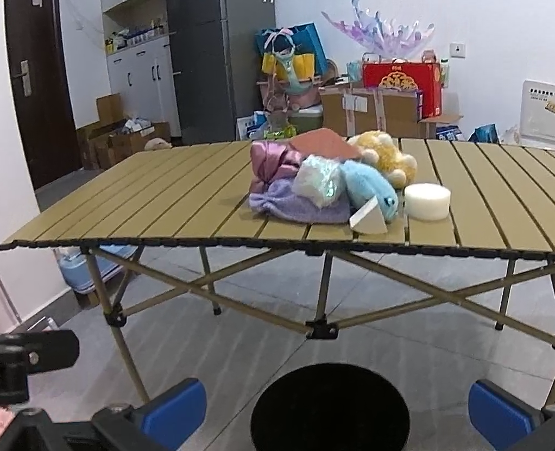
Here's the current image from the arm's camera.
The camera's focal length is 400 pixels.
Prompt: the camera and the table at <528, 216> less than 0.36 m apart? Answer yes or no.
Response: no

